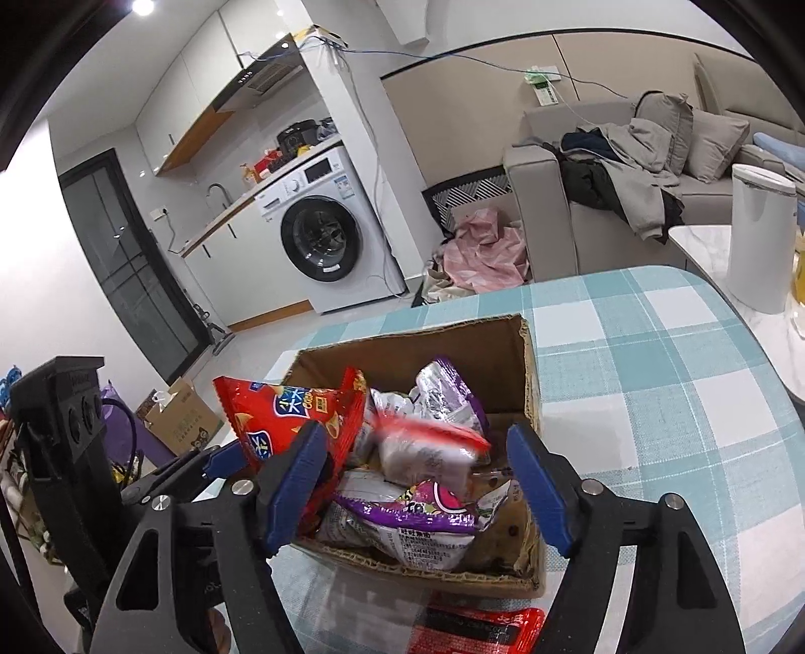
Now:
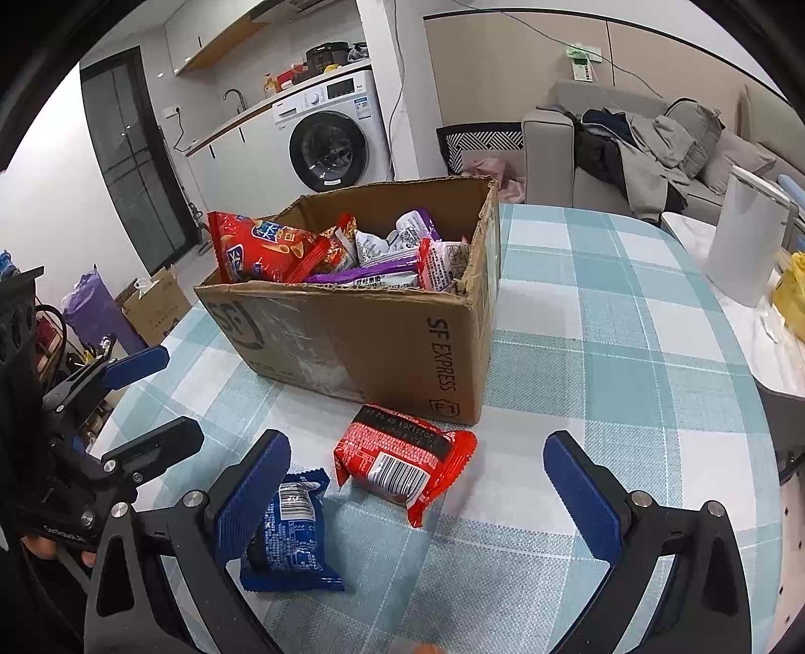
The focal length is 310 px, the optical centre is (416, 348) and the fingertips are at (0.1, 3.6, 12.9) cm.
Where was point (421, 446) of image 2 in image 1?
[491, 640]
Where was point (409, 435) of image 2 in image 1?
[478, 634]
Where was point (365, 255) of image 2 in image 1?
[388, 421]
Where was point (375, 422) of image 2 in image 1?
[443, 626]
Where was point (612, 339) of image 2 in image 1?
[668, 453]
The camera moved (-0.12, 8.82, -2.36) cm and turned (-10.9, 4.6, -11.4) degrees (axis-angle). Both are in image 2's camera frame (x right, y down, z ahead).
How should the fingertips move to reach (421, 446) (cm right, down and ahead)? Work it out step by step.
In image 1: (491, 640)
Lens distortion: too large to triangulate
Depth ≈ 16.1 cm
Right of the camera ≈ 0.2 cm
Down from the camera ≈ 5.3 cm
Offset = (right, down, depth) - fingertips = (0.2, 5.3, 16.1) - (0.1, 3.6, 12.9) = (0.1, 1.7, 3.2) cm
Is that point where the fingertips would close? no
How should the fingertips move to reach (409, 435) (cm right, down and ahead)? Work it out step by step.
In image 1: (478, 634)
Lens distortion: too large to triangulate
Depth ≈ 16.5 cm
Right of the camera ≈ -0.4 cm
Down from the camera ≈ 4.8 cm
Offset = (right, down, depth) - fingertips = (-0.4, 4.8, 16.5) - (0.1, 3.6, 12.9) = (-0.5, 1.2, 3.6) cm
Is that point where the fingertips would close? no
